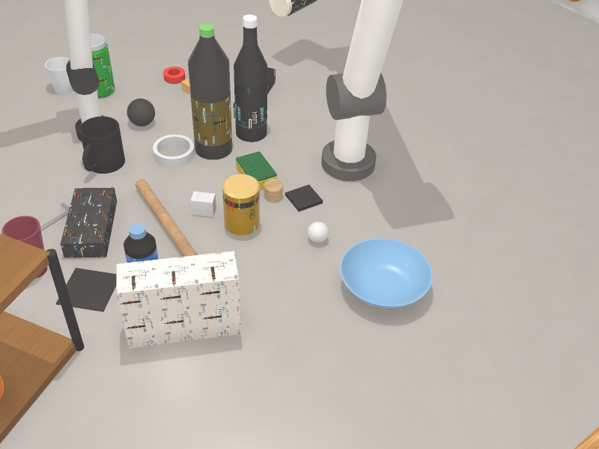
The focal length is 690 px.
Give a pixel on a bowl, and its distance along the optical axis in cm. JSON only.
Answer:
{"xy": [385, 272], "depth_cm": 134.9}

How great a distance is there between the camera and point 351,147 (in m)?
1.518

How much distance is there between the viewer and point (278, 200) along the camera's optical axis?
149.4 centimetres

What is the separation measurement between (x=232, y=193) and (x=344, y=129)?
0.308 meters

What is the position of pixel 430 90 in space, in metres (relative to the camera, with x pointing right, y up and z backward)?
(0.351, 0.359, -1.842)

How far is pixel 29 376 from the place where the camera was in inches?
44.57

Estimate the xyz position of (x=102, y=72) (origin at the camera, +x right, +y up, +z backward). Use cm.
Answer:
(-49.0, 37.8, -171.0)

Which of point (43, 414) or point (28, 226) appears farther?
point (28, 226)

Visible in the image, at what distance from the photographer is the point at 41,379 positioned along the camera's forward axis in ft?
3.704

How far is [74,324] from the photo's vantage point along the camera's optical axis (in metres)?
1.146

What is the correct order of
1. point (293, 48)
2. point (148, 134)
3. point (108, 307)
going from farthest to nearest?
point (293, 48) → point (148, 134) → point (108, 307)

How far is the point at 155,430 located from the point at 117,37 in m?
1.287

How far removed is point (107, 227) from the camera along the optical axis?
136.9 cm

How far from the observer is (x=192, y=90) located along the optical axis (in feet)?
4.873

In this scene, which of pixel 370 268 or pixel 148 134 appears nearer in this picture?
pixel 370 268

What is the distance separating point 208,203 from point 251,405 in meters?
0.467

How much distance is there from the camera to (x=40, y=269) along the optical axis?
1.024 m

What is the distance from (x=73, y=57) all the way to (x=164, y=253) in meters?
0.482

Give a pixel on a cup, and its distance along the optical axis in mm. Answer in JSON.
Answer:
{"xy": [59, 75], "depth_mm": 1714}
